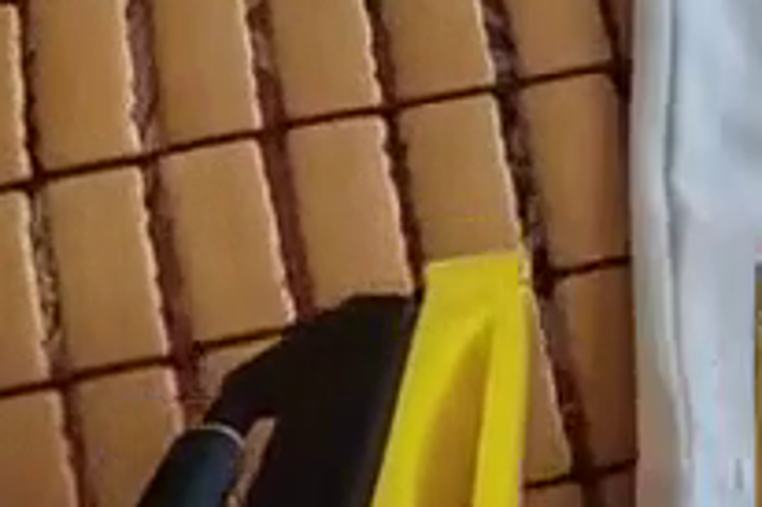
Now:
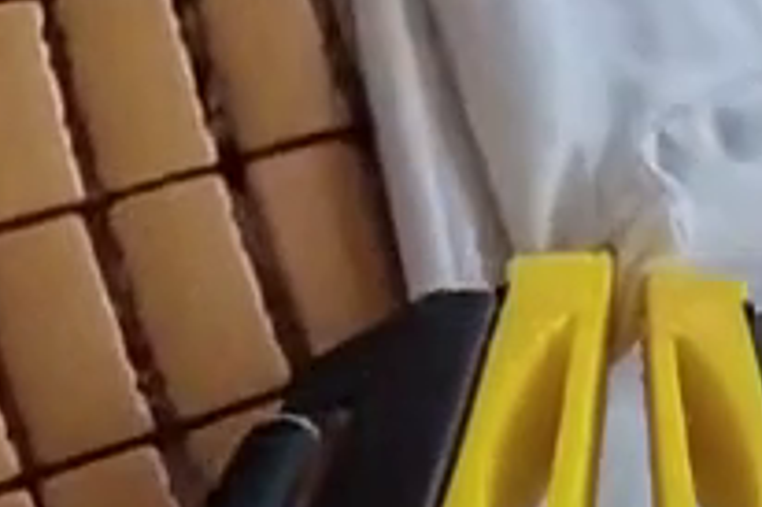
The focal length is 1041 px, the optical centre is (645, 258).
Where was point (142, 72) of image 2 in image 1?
[480, 185]
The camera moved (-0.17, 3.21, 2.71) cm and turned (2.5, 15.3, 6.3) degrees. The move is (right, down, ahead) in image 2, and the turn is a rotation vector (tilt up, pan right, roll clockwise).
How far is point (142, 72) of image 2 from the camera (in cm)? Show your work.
In image 1: (480, 185)
Lens distortion: too large to triangulate
Depth by eye ≈ 16.3 cm
